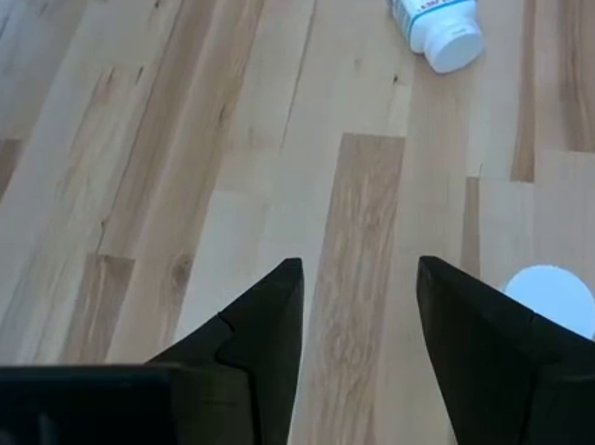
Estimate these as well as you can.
Gripper needs to face the white-capped bottle. What's the shift across and up/down in centimeters? Use signs: + is left and up.
Answer:
[-7, 8]
Checking: how far is the white-capped bottle from my camera right now in centimeters?
Answer:
31
